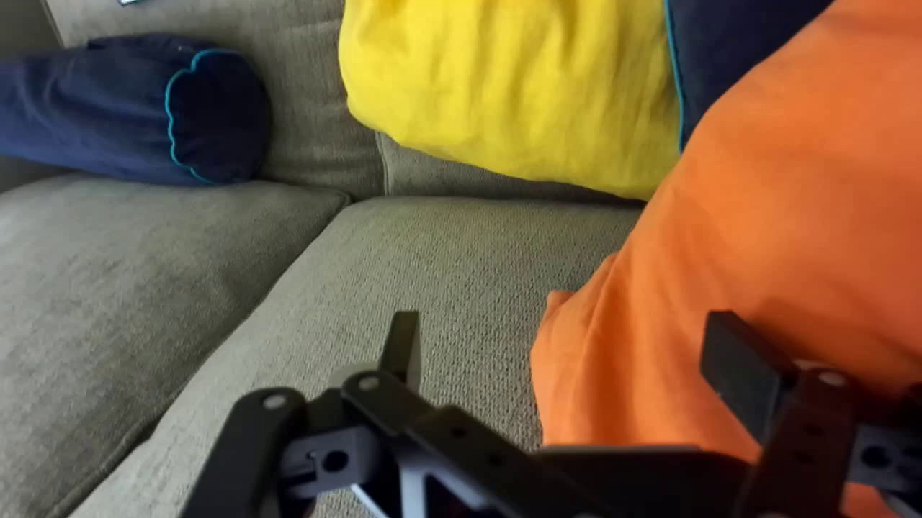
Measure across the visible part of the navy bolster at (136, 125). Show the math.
Physical size ≈ 17.9 cm
Edge pixels: (136, 35), (136, 180)
Size in pixels = 180 - 35 = 145 px
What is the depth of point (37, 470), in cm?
41.0
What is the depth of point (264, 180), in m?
0.678
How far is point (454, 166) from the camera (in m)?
0.573
